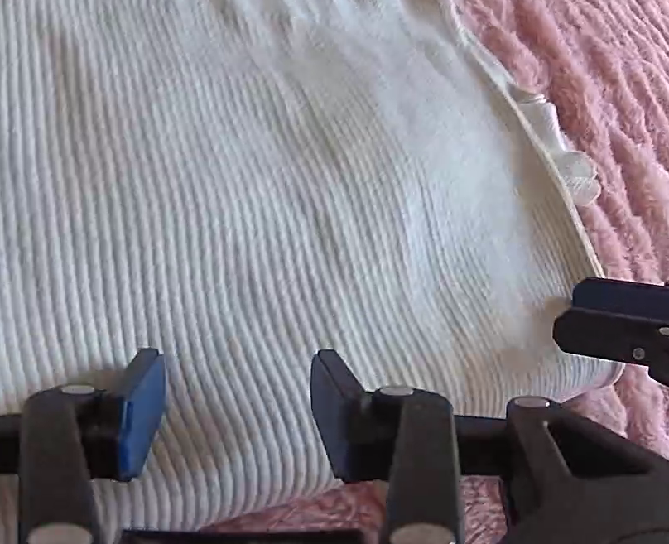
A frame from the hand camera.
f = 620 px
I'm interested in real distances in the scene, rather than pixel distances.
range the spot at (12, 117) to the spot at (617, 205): 373 mm
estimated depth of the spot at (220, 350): 182 mm
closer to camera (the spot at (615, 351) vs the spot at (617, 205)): the spot at (615, 351)
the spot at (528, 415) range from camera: 94 mm
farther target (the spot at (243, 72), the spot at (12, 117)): the spot at (243, 72)
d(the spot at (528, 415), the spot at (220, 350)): 109 mm
